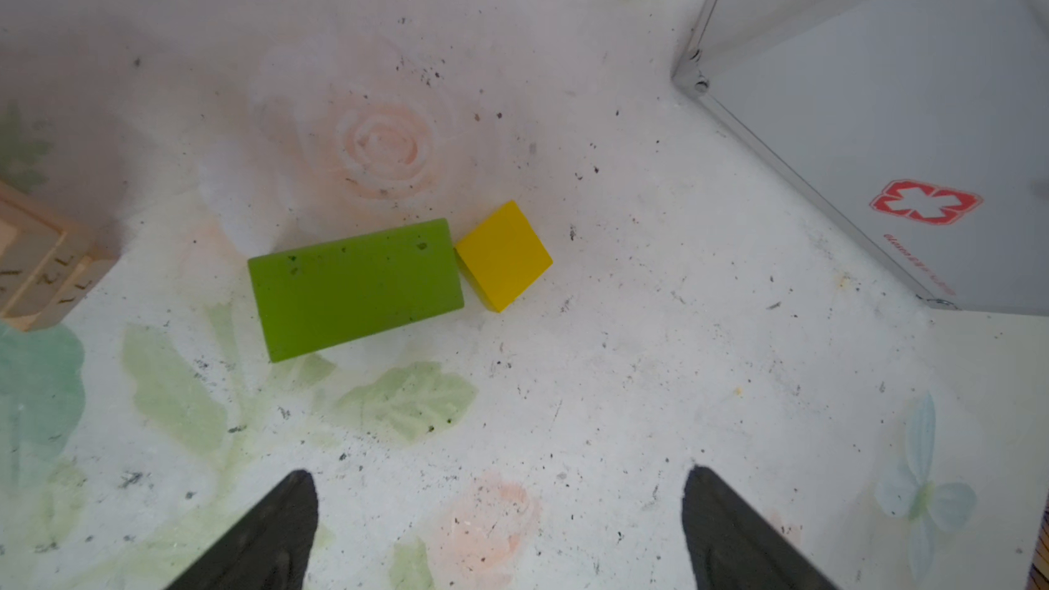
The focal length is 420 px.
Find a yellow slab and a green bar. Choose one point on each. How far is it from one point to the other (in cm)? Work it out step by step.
Yellow slab: pixel (506, 261), depth ≈ 16.4 cm
Green bar: pixel (336, 292), depth ≈ 12.9 cm
Gap across the image ≈ 5.3 cm
Depth gap = 16.4 − 12.9 = 3.5 cm
Distance = √(gap across the image² + depth gap²) = √(5.3² + 3.5²) = 6.4 cm
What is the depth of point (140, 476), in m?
0.135
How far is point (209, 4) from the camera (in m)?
0.143
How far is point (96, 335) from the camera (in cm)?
13.2
